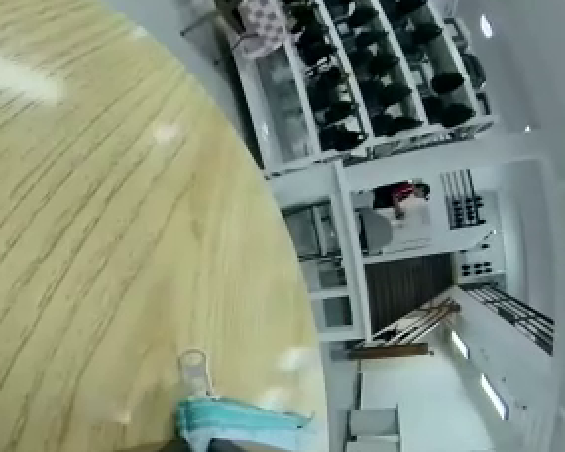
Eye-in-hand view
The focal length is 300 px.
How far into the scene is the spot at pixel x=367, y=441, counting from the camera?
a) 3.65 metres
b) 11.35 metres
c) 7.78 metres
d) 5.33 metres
a) 3.65 metres
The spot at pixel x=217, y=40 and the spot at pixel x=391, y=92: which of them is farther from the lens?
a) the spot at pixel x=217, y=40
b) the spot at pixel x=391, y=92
a) the spot at pixel x=217, y=40
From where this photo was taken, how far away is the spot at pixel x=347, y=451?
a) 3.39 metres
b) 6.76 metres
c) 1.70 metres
a) 3.39 metres
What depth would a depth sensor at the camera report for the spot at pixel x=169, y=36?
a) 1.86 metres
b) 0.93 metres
a) 1.86 metres
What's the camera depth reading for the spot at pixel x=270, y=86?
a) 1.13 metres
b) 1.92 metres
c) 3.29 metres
c) 3.29 metres
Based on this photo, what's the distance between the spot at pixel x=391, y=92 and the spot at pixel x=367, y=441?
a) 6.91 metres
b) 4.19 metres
b) 4.19 metres
